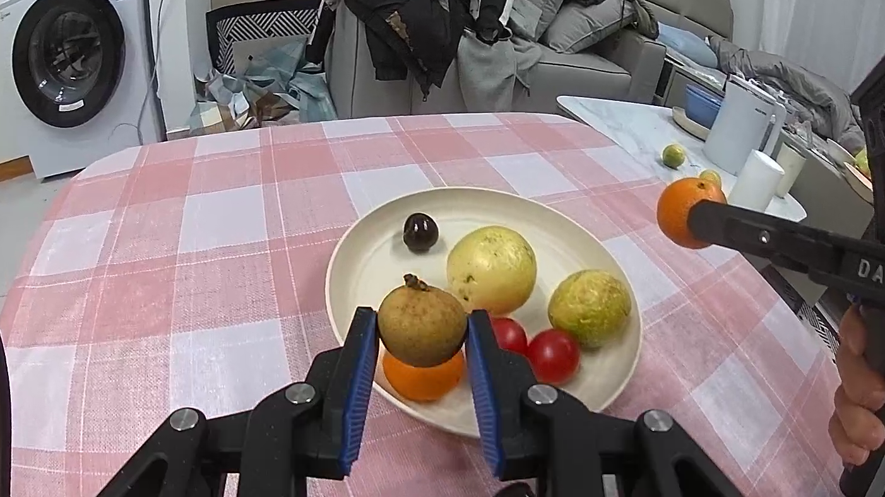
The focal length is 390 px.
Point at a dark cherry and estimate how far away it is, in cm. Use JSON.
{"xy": [419, 229], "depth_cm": 26.3}
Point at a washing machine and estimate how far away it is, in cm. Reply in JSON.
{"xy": [100, 101], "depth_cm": 86.0}
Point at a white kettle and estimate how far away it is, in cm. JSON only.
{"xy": [748, 120], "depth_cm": 64.1}
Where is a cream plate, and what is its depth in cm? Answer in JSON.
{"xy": [370, 260], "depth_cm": 25.5}
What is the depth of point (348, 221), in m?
0.297
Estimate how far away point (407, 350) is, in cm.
11.0
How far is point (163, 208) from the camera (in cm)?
28.0
